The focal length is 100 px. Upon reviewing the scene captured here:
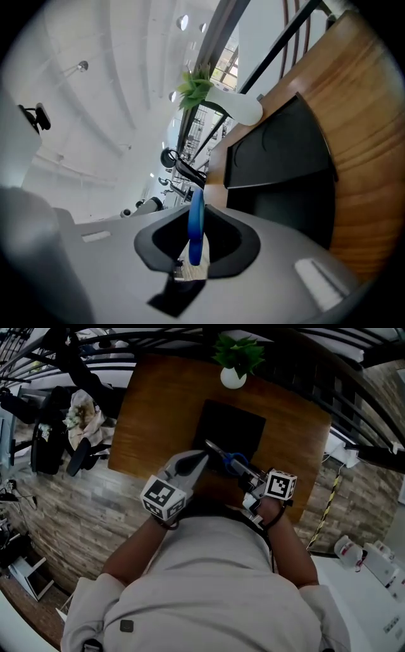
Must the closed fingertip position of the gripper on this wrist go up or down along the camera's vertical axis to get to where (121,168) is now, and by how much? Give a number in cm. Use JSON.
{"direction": "down", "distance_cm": 36.5}

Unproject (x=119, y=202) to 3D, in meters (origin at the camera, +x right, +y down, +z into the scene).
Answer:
(-4.276, 2.226, 3.925)

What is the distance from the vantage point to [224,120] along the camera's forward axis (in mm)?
571

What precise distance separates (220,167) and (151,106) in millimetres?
6035

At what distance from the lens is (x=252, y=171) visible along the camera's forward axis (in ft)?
0.65

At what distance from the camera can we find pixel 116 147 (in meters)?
3.43

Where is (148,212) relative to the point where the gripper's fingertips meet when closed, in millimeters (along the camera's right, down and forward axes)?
(-81, 34, 33)

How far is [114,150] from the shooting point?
135.45 inches

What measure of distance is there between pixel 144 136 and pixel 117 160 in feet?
6.13

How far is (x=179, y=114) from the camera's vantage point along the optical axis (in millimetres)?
5406

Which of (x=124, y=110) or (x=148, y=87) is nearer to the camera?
(x=124, y=110)

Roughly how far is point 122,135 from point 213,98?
504.0cm

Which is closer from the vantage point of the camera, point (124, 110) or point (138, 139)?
point (124, 110)

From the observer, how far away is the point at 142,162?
4.76 m

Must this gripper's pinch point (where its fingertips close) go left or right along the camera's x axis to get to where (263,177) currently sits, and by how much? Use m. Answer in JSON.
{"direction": "right", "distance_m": 0.130}

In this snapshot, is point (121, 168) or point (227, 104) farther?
point (121, 168)

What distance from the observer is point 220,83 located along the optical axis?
5326 millimetres

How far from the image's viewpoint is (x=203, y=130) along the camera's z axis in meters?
6.04

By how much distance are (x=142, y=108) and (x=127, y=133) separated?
1576 mm

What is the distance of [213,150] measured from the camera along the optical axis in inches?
28.55

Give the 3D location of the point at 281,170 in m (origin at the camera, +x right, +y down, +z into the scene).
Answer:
(0.135, 0.017, 0.133)

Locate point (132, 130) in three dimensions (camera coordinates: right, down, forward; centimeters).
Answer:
(-353.5, -159.1, 427.6)

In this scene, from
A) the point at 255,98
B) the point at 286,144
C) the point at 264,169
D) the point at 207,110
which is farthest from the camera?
the point at 207,110

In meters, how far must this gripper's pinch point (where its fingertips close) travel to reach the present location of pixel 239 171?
0.18

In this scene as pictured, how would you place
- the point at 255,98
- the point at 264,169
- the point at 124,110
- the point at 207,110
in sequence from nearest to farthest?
the point at 264,169
the point at 255,98
the point at 124,110
the point at 207,110

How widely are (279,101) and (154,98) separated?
6.30 metres

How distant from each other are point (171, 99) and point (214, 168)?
15.629ft
